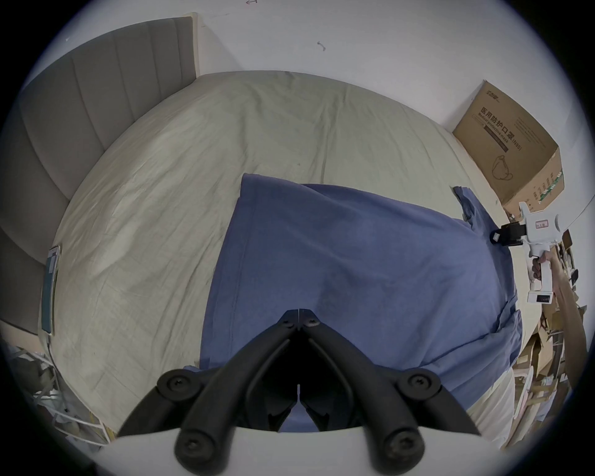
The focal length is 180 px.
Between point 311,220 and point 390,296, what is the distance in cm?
12.5

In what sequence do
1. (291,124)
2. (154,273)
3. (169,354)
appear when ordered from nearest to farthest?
(169,354), (154,273), (291,124)

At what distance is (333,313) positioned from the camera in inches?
6.18

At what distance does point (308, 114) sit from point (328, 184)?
22.8 centimetres

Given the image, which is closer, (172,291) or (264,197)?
(172,291)

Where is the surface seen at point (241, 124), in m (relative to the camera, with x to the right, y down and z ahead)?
(-0.107, -0.217, 0.280)

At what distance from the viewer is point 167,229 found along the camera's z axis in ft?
0.556

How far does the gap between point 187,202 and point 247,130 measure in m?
0.178

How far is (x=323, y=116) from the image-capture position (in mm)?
339

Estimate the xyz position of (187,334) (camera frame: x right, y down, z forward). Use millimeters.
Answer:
(-102, 88, 127)

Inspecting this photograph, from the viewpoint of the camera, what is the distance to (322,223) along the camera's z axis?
0.197m

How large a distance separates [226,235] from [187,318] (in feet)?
0.308

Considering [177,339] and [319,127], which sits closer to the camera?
[177,339]

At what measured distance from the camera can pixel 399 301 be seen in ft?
0.565

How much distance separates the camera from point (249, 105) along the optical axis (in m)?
0.326

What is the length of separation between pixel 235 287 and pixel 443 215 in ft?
1.134

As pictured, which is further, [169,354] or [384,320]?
[384,320]

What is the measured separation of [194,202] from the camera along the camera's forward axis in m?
0.190

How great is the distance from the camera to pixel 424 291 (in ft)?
0.598

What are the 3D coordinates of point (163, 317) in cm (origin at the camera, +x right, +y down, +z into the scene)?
(-13.0, 7.7, 12.8)

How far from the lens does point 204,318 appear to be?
0.137 meters

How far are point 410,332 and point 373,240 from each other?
121 millimetres

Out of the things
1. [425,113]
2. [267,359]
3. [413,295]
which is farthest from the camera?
[425,113]
